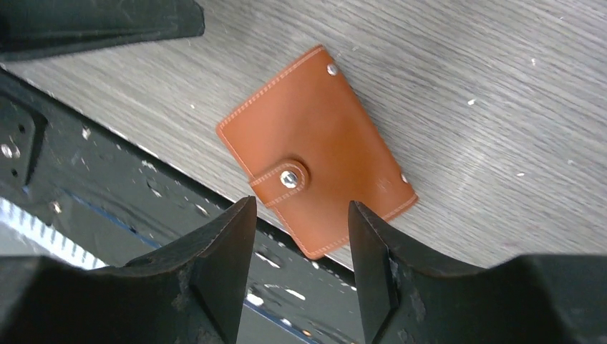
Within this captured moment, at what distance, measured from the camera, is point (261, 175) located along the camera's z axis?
0.187 m

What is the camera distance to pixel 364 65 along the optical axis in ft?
0.573

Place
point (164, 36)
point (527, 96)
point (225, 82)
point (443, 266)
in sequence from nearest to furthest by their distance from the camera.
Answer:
point (443, 266), point (164, 36), point (527, 96), point (225, 82)

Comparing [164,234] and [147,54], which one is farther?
[164,234]

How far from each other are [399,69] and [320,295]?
158mm

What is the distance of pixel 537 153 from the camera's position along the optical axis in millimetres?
166

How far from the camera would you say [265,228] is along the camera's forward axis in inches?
8.56

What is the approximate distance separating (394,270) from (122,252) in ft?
0.813

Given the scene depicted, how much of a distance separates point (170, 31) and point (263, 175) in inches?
3.50

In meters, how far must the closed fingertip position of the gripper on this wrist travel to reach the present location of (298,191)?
0.035

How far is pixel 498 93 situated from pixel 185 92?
18.6 cm

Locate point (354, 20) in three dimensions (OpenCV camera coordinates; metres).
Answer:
(0.027, -0.084, 0.170)

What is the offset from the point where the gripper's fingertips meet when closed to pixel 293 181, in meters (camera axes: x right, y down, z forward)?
(-0.004, -0.012, 0.033)

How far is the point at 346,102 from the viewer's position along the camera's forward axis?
170 millimetres

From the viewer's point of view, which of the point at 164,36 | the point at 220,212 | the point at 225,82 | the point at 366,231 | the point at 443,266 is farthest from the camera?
the point at 220,212

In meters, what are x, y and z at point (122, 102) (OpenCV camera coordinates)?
(-0.129, -0.049, 0.217)

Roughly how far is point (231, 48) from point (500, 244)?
0.201 meters

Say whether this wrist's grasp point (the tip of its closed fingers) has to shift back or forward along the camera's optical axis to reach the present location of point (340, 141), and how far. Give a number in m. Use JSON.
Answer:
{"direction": "forward", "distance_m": 0.025}

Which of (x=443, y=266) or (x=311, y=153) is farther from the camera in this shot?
(x=311, y=153)

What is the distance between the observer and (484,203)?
17.9 cm

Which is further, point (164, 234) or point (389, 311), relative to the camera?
point (164, 234)

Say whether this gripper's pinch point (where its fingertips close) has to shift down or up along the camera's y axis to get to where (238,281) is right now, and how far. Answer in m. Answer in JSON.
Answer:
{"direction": "down", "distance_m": 0.023}

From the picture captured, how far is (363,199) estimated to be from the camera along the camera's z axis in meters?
0.179

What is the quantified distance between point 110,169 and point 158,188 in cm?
4.2

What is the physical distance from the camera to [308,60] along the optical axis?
0.167 meters

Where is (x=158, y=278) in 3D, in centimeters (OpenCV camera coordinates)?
(-2.6, 1.8, 5.4)

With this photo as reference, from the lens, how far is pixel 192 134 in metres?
0.211
